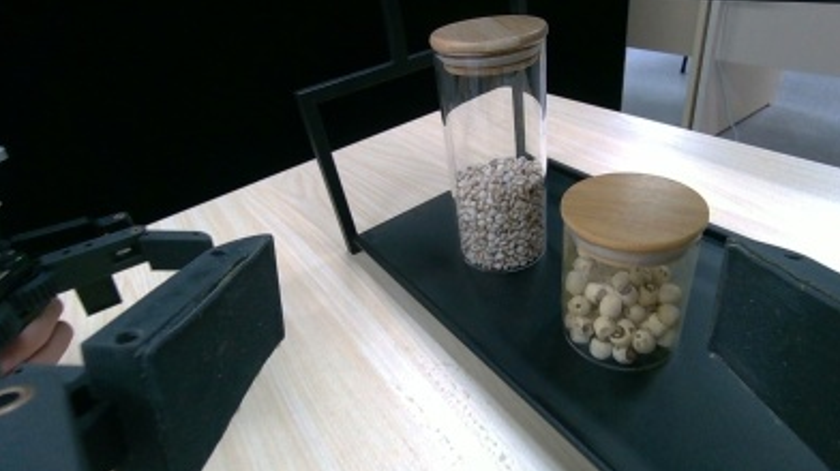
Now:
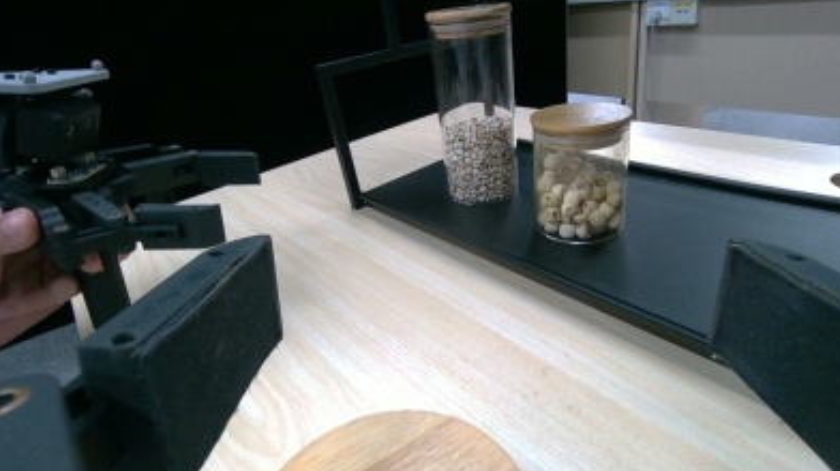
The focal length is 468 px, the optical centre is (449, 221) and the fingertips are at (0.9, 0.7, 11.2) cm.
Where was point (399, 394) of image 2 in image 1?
out of view
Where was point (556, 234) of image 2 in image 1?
[585, 350]
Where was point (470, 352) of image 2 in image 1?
out of view
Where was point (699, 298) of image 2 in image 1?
out of view
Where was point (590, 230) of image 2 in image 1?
[632, 355]
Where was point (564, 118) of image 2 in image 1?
[609, 222]
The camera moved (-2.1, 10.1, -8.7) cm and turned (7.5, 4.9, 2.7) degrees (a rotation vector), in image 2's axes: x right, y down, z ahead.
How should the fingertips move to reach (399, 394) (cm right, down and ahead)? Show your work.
Same point in image 1: out of view, so can't triangulate
Depth ≈ 25.2 cm
Right of the camera = (x - centre x) · depth / focal length = (399 - 449) · 25.2 / 468 = -2.7 cm
Down from the camera = (y - centre y) · depth / focal length = (394 - 221) · 25.2 / 468 = 9.3 cm
Offset = (right, down, depth) - fingertips = (-2.7, 9.3, 25.2) - (0.9, 0.7, 11.2) = (-3.6, 8.6, 14.0) cm
Between the fingers? no
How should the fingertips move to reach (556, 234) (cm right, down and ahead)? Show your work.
Same point in image 1: (585, 350)
Lens distortion: small
Without the rotation = (585, 350) rotated by (-7.5, -4.9, -2.7) degrees = (555, 409)
Shift in y = 409 - 234 = 175 px
Pixels from centre = 409 - 221 = 188 px
Depth = (focal length · move down - pixels from centre · move ahead) / shift = (468 · 10.1 - 188 · (-8.7)) / 175 = (4726.8 - (-1635.6)) / 175 = 6362.4 / 175 = 36.4 cm
Right of the camera = (x - centre x) · depth / focal length = (556 - 449) · 36.4 / 468 = 8.3 cm
Down from the camera = (y - centre y) · depth / focal length = (234 - 221) · 36.4 / 468 = 1.0 cm
Offset = (right, down, depth) - fingertips = (8.3, 1.0, 36.4) - (0.9, 0.7, 11.2) = (7.4, 0.3, 25.2) cm
Between the fingers? no
